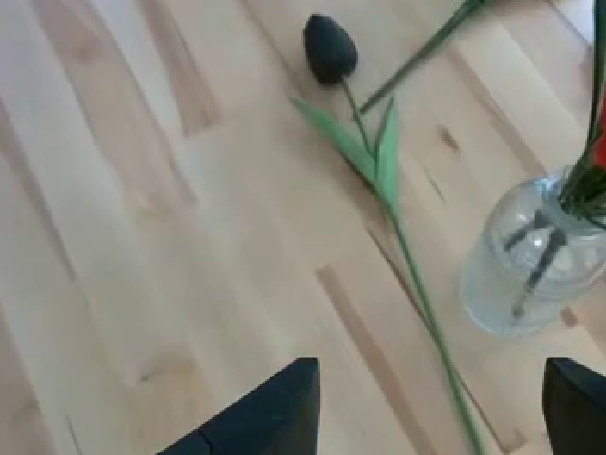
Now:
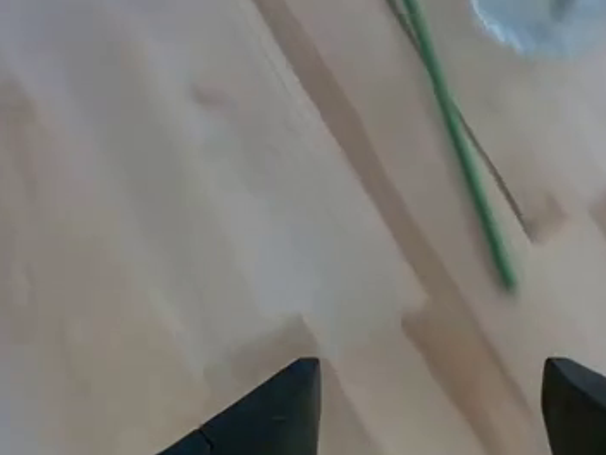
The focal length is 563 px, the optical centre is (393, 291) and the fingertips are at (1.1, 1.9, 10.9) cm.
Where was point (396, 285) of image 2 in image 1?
out of view
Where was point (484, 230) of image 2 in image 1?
[475, 450]
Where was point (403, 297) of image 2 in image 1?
out of view
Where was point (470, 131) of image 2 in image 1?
[464, 384]
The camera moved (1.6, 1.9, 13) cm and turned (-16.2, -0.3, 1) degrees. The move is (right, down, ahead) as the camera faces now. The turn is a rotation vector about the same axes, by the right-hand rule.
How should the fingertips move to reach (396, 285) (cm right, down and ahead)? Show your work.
In image 1: out of view, so can't triangulate
Estimated depth ≈ 20.6 cm
Right of the camera = (x − centre x) × depth / focal length = (396 − 393) × 20.6 / 563 = 0.1 cm
Down from the camera = (y − centre y) × depth / focal length = (285 − 291) × 20.6 / 563 = -0.2 cm
From the fingertips = (right, down, depth) − fingertips = (0.1, -0.2, 20.6) − (1.1, 1.9, 10.9) = (-1.0, -2.1, 9.7) cm
Would closing now pinch that exact spot? no
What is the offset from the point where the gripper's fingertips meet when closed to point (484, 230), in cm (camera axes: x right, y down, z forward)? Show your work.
In image 1: (475, 450)
Lens distortion: small
Without the rotation = (475, 450) rotated by (16.2, 0.3, -1) degrees = (476, 285)
Parallax in y = 285 − 230 = 55 px
Pixels from centre = 285 − 291 = -6 px
Depth = (focal length × move down − pixels from centre × move ahead) / parallax = (563 × 1.9 − (-6) × 13) / 55 = (1069.7 − (-78)) / 55 = 1147.7 / 55 = 20.9 cm
Right of the camera = (x − centre x) × depth / focal length = (484 − 393) × 20.9 / 563 = 3.4 cm
Down from the camera = (y − centre y) × depth / focal length = (230 − 291) × 20.9 / 563 = -2.3 cm
From the fingertips = (right, down, depth) − fingertips = (3.4, -2.3, 20.9) − (1.1, 1.9, 10.9) = (2.3, -4.2, 10.0) cm
Would closing now pinch that exact spot? no
